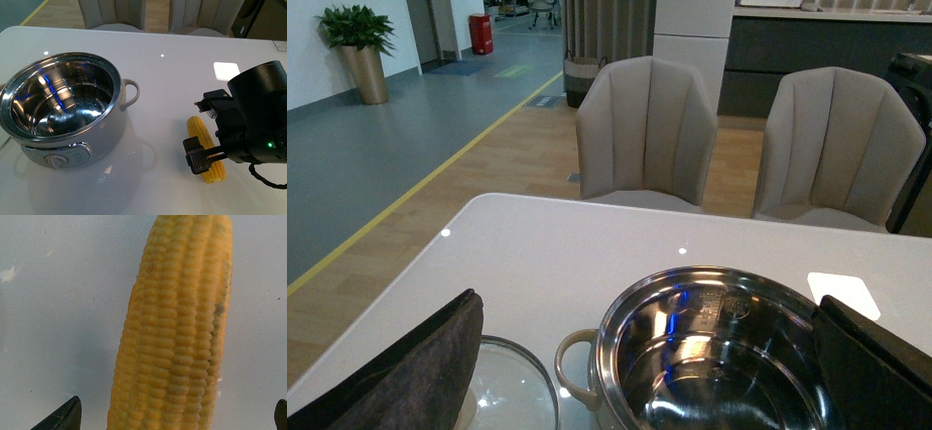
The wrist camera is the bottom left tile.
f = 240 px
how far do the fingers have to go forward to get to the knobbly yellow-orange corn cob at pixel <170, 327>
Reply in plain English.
The remaining forward travel before the fingers are even with the knobbly yellow-orange corn cob at pixel <170, 327> is 0.7 centimeters.

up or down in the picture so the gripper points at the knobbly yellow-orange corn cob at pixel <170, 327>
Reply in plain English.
Seen from the hand camera, aiming at the knobbly yellow-orange corn cob at pixel <170, 327> calls for a shift up.

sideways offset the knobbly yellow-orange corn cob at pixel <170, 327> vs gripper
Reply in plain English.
The side-to-side move that centers the gripper on the knobbly yellow-orange corn cob at pixel <170, 327> is 0.3 centimeters to the left.

